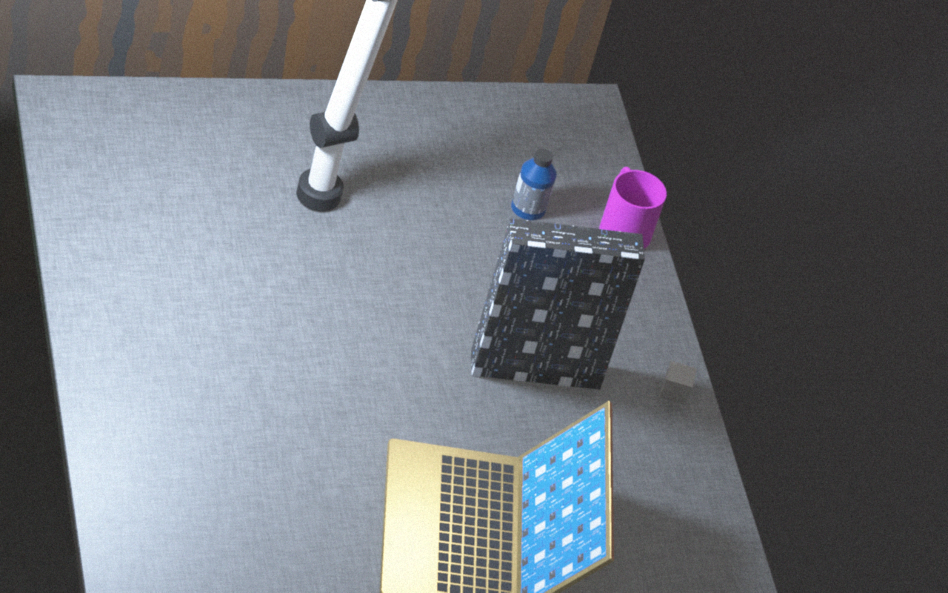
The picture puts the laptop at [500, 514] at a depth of 4.8 m.
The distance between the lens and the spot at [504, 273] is 4.8 m.
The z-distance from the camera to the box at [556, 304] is 4.9 m.
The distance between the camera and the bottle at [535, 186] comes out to 5.2 m.
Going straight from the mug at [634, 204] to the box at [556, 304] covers 0.5 m.
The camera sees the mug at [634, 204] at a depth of 5.3 m.
